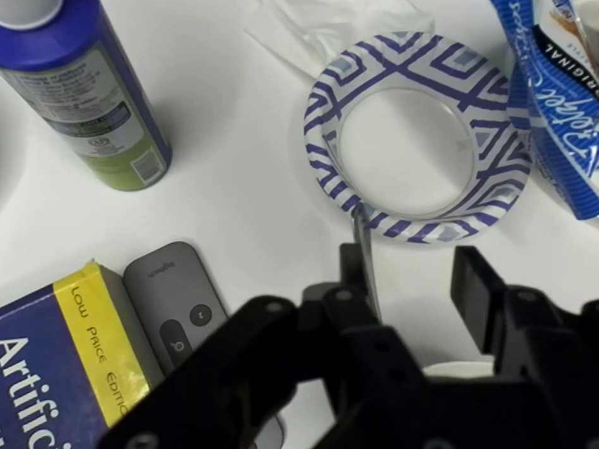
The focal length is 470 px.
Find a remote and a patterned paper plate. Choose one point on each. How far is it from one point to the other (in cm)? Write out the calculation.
Remote: pixel (170, 289), depth ≈ 28.1 cm
Patterned paper plate: pixel (421, 63), depth ≈ 33.3 cm
Offset across the image ≈ 22.4 cm
Depth offset = 33.3 − 28.1 = 5.2 cm
Distance = √(offset across the image² + depth offset²) = √(22.4² + 5.2²) = 23.0 cm
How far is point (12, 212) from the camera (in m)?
0.29
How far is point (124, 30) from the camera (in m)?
0.34
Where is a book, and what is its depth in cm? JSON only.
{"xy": [30, 380], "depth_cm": 22.7}
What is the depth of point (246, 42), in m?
0.34
